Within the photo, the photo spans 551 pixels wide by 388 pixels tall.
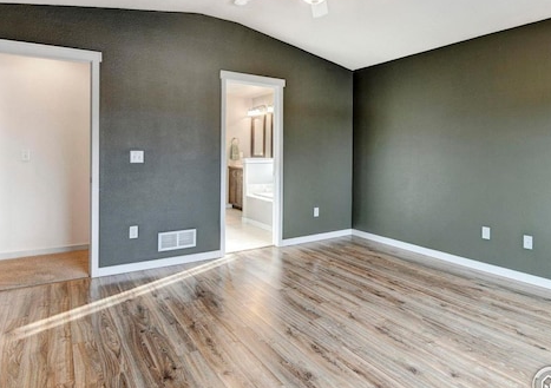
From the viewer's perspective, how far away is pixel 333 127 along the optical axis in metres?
5.30

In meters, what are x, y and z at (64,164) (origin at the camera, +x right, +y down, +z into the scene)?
(-2.51, -0.36, 4.79)

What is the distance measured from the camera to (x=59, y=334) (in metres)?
2.69

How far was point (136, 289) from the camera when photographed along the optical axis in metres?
3.53

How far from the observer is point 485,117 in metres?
3.82

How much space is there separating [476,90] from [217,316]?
3.35m

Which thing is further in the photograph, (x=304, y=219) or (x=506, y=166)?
(x=304, y=219)

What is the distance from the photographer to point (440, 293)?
3.33 m

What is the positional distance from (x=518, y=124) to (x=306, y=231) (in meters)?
2.78

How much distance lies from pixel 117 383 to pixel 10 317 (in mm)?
1405

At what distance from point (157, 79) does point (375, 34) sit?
2.35 metres

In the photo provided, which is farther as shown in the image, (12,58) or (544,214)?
(12,58)

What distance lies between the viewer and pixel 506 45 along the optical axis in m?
3.57

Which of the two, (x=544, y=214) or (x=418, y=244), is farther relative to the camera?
(x=418, y=244)

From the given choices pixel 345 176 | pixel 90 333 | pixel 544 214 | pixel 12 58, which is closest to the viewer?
pixel 90 333

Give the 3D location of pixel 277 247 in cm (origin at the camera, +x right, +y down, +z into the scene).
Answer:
(4, 66, 493)

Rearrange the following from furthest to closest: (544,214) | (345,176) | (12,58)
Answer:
1. (345,176)
2. (12,58)
3. (544,214)

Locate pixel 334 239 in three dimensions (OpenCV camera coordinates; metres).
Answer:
(0.82, 0.63, 5.33)

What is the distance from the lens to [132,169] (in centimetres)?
395

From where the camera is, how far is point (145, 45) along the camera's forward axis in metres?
3.92

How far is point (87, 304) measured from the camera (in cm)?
319

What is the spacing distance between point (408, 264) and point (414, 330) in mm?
1631

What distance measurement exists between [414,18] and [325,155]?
216 cm
